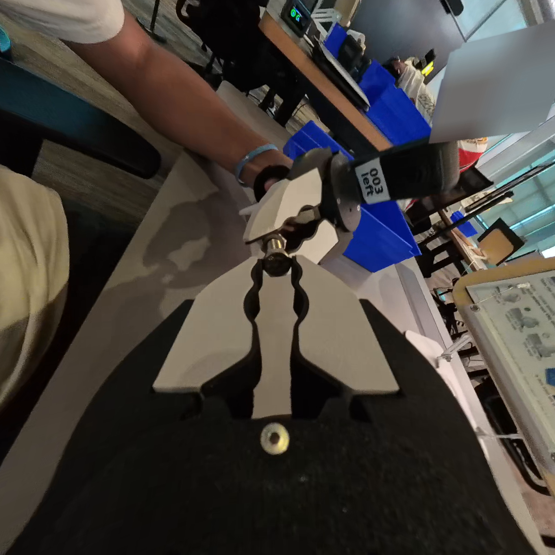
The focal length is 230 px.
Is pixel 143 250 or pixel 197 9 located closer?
pixel 143 250

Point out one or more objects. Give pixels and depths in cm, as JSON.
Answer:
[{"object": "framed printed sheet", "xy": [516, 339], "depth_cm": 34.4}, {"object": "small white sticker", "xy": [372, 182], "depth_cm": 22.1}]

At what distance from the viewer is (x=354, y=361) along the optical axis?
0.070 metres

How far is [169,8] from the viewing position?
8.551 ft

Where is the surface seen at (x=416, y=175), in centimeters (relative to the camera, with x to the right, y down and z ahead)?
(11.0, -8.1, 18.5)

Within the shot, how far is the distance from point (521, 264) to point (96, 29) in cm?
66.5

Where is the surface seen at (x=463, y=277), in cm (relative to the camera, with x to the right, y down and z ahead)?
(33.7, 0.0, 42.3)

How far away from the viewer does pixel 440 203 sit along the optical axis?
1407 mm

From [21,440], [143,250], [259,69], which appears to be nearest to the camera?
[21,440]

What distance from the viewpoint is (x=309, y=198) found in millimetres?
185

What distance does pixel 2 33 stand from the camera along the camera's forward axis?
40.20 inches

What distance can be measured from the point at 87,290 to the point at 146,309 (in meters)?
0.148

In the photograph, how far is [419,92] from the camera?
80.3cm

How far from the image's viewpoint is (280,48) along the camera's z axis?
21.62 inches

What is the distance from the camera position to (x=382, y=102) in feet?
2.318

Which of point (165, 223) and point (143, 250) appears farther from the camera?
point (165, 223)

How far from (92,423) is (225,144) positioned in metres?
0.334

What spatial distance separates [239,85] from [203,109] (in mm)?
1949
